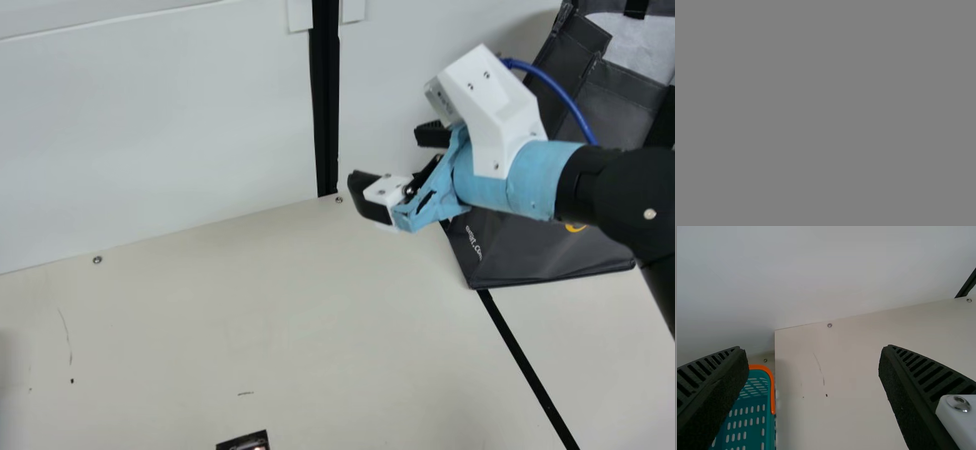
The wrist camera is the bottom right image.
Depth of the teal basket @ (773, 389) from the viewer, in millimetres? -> around 407 mm
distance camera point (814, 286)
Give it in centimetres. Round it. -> around 44 cm
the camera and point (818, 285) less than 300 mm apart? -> no
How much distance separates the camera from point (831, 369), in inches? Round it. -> around 19 in
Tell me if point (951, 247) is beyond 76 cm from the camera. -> no
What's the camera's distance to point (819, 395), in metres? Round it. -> around 0.45 m
